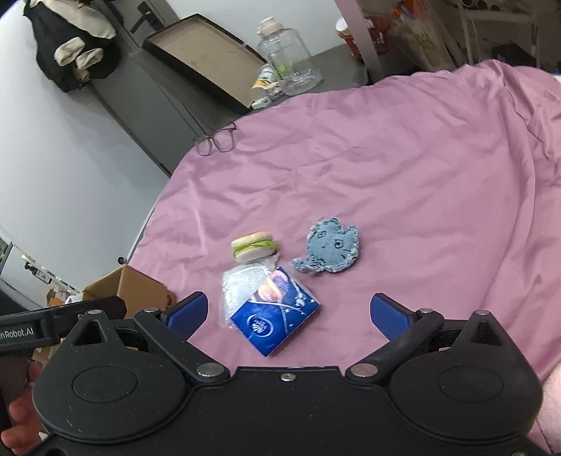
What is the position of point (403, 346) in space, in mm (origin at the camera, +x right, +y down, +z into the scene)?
(33, 34, 66)

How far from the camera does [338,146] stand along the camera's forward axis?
0.368 metres

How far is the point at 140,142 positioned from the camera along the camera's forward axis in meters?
1.415

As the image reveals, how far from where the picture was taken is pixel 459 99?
0.975ft

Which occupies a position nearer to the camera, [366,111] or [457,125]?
[457,125]

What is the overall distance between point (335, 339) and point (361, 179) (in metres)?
0.192

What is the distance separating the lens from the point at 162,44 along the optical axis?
57.0 centimetres

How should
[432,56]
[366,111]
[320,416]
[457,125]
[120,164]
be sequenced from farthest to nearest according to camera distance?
[120,164] > [432,56] > [366,111] > [457,125] > [320,416]

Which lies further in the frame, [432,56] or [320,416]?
[432,56]

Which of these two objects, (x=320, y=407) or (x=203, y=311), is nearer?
(x=320, y=407)

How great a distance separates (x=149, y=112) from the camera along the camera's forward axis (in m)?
1.207

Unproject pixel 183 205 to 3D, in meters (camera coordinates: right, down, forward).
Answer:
(-0.206, -0.051, 0.487)

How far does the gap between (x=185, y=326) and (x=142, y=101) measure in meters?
1.482

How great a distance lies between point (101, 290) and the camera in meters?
0.335

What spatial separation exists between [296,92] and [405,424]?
726mm

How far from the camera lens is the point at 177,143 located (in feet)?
4.527

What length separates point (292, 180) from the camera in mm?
375

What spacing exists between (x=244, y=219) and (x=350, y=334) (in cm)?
23.1

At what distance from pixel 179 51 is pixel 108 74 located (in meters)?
0.686

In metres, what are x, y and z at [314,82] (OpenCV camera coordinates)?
(0.070, -0.394, 0.614)

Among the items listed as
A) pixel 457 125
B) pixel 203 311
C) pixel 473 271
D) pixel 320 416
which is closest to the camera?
pixel 320 416

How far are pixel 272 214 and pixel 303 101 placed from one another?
275mm

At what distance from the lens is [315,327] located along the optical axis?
22.8 centimetres
